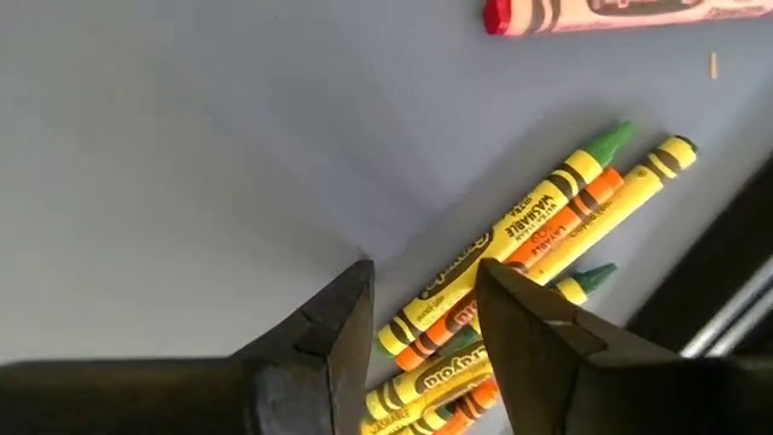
Is the horizontal gap from the orange crayon at (x=605, y=185) to the right edge bigger than half the image width?
no
To back off from the orange crayon at (x=605, y=185), should the gripper head right or left in the camera's view?
left
If the hand sits mid-frame, which side of it, right or left, has less room to spare because of the yellow crayon at (x=581, y=168)?
right
